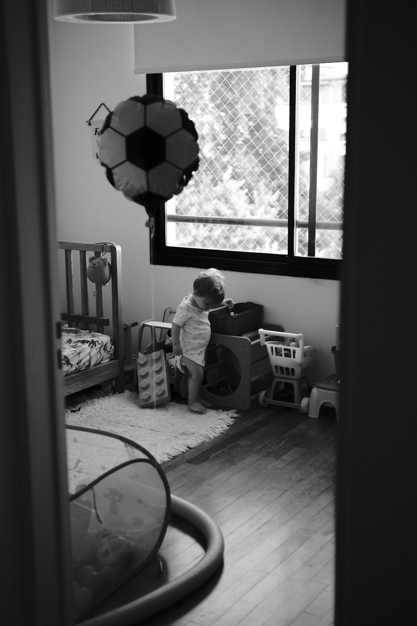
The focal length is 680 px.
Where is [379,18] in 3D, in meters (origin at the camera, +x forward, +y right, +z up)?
(0.84, 0.21, 0.36)

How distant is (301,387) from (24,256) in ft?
8.97

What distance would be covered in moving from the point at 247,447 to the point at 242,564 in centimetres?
99

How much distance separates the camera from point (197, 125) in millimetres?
4051

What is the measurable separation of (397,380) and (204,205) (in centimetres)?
335

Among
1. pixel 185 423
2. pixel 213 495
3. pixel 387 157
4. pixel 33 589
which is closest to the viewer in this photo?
pixel 387 157

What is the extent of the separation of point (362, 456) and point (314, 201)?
2.94 metres

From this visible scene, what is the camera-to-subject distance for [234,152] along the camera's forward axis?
396cm

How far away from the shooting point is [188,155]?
146cm

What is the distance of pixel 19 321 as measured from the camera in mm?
1182

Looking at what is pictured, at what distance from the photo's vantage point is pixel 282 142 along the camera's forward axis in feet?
12.5

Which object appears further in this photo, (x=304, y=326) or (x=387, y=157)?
(x=304, y=326)

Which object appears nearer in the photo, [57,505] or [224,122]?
[57,505]

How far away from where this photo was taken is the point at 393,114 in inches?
33.2

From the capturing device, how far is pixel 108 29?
4.18 meters

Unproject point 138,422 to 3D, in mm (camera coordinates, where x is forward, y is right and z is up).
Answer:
(3420, -353, -551)

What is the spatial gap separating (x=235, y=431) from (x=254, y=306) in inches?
34.3

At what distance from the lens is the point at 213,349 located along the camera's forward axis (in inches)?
150

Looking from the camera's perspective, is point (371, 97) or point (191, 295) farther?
point (191, 295)

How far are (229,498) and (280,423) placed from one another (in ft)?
2.88

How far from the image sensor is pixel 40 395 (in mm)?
1216

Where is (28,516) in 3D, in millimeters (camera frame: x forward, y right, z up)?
(1229, -326, -367)

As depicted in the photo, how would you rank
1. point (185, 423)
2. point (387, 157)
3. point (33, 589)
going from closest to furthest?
point (387, 157), point (33, 589), point (185, 423)
